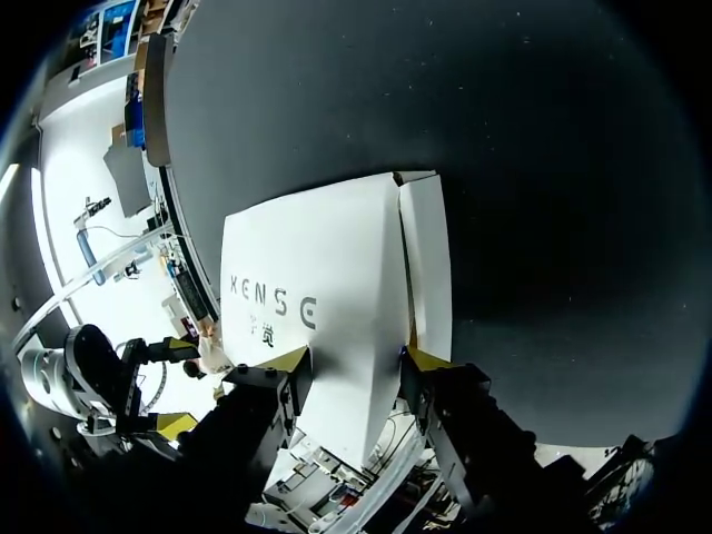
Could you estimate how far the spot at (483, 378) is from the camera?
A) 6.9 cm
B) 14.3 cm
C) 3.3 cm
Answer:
A
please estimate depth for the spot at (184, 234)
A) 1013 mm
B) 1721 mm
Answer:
A
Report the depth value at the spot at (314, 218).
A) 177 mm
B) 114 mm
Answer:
B
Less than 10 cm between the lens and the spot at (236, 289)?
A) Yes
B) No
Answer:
B
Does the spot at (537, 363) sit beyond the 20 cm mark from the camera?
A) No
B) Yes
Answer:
A
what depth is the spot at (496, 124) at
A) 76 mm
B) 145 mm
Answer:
A
